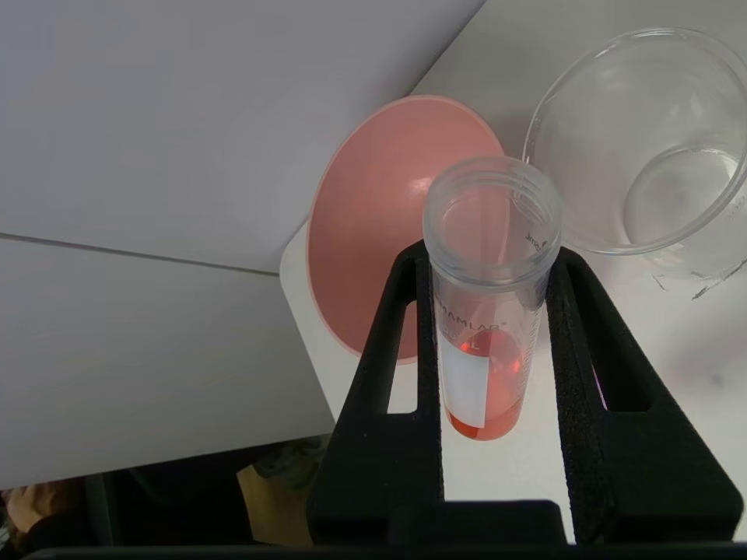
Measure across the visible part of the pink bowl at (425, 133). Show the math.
Real size ≈ 14.4 cm
Edges: (314, 299), (455, 102)
Size in the image = √((455 - 314)² + (299 - 102)²) = 242 px
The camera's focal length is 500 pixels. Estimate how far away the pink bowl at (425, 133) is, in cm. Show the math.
Distance = focal length · real size / size in the image = 500 · 14.4 / 242 = 29.8 cm
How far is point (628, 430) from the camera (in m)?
0.075
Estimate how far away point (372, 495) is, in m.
0.067
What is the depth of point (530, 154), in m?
0.197
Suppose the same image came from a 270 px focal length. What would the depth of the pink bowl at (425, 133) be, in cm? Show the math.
Distance = focal length · real size / size in the image = 270 · 14.4 / 242 = 16.1 cm
